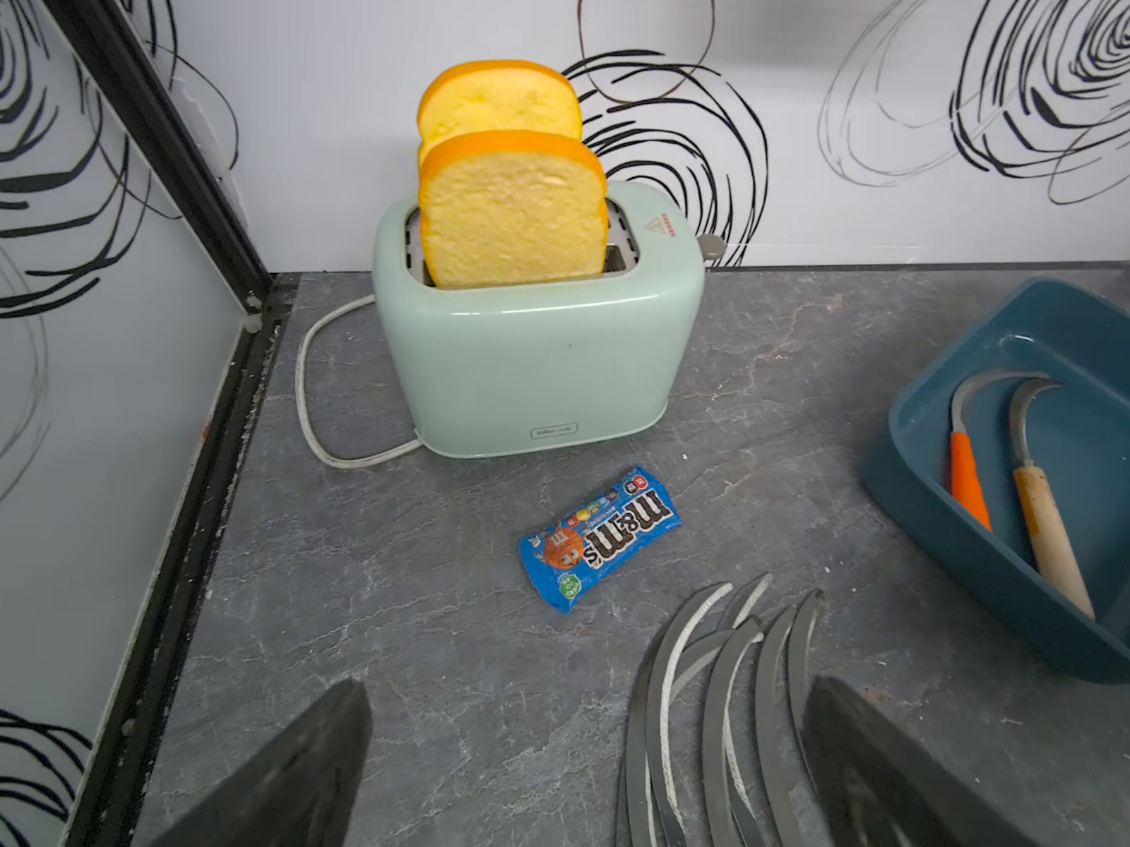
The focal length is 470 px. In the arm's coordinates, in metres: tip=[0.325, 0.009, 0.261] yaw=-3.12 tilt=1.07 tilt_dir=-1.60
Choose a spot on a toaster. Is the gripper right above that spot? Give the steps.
Toaster: at (539, 365)
Going straight down, the gripper lands at: (547, 749)
Offset right in the image: about -0.018 m
Offset up in the image: about 0.198 m
Image right, in the arm's axes = (cos(yaw), sin(yaw)) = (cos(-3.12), sin(-3.12)) = (-1.000, -0.022)
Image up, in the arm's axes = (-sin(yaw), cos(yaw)) = (0.022, -1.000)
Move = offset right * image right + offset up * image up = -0.018 * (-1.000, -0.022) + 0.198 * (0.022, -1.000) = (0.022, -0.198) m
Target = tip + move = (0.325, 0.009) + (0.022, -0.198) = (0.347, -0.189) m
Distance to move = sqrt(0.022^2 + (-0.198)^2) = 0.199 m
Lined up (within 0.02 m)? 0.199 >= 0.02, so no
